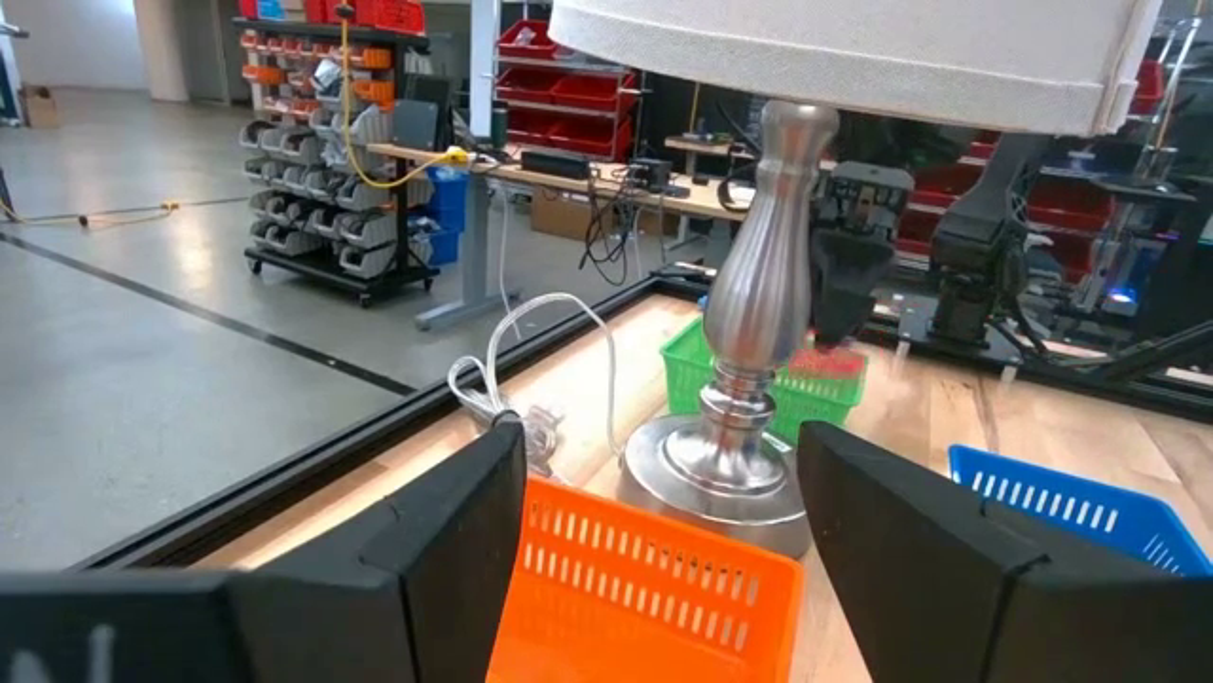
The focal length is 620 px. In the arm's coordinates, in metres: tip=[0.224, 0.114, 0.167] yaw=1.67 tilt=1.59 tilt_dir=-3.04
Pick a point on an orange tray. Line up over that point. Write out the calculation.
Orange tray: at (651, 600)
Spot straight below the gripper: below the image
Offset right in the image ≈ 0.024 m
Offset up in the image ≈ 0.142 m
Image right, in the arm's axes = (cos(yaw), sin(yaw)) = (cos(1.67), sin(1.67)) = (-0.099, 0.995)
Image up, in the arm's axes = (-sin(yaw), cos(yaw)) = (-0.995, -0.099)
Move = offset right × image right + offset up × image up = 0.024 × (-0.099, 0.995) + 0.142 × (-0.995, -0.099) = (-0.144, 0.010) m
New position = tip + move = (0.224, 0.114) + (-0.144, 0.010) = (0.080, 0.124) m
Length of the move = √((-0.144)² + 0.010²) = 0.144 m
Lined up before moving (within 0.02 m)? 0.144 ≥ 0.02, so no
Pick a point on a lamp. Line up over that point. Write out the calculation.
Lamp: at (999, 65)
Spot straight below the gripper: below the image
Offset right in the image ≈ 0.105 m
Offset up in the image ≈ 0.114 m
Image right, in the arm's axes = (cos(yaw), sin(yaw)) = (cos(1.67), sin(1.67)) = (-0.099, 0.995)
Image up, in the arm's axes = (-sin(yaw), cos(yaw)) = (-0.995, -0.099)
Move = offset right × image right + offset up × image up = 0.105 × (-0.099, 0.995) + 0.114 × (-0.995, -0.099) = (-0.124, 0.093) m
New position = tip + move = (0.224, 0.114) + (-0.124, 0.093) = (0.100, 0.207) m
Length of the move = √((-0.124)² + 0.093²) = 0.155 m
Lined up before moving (within 0.02 m)? 0.155 ≥ 0.02, so no
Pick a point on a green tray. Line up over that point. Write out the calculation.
Green tray: at (810, 399)
Spot straight below the gripper: below the image
Offset right in the image ≈ 0.143 m
Offset up in the image ≈ 0.305 m
Image right, in the arm's axes = (cos(yaw), sin(yaw)) = (cos(1.67), sin(1.67)) = (-0.099, 0.995)
Image up, in the arm's axes = (-sin(yaw), cos(yaw)) = (-0.995, -0.099)
Move = offset right × image right + offset up × image up = 0.143 × (-0.099, 0.995) + 0.305 × (-0.995, -0.099) = (-0.318, 0.112) m
New position = tip + move = (0.224, 0.114) + (-0.318, 0.112) = (-0.094, 0.226) m
Length of the move = √((-0.318)² + 0.112²) = 0.337 m
Lined up before moving (within 0.02 m)? 0.337 ≥ 0.02, so no
